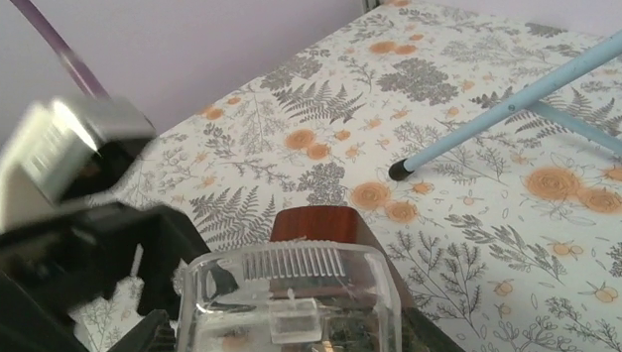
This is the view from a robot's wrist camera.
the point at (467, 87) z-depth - 564 millimeters.
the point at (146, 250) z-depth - 244 millimeters.
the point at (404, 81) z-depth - 606 millimeters.
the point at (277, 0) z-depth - 743 millimeters.
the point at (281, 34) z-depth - 776 millimeters.
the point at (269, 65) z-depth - 790 millimeters.
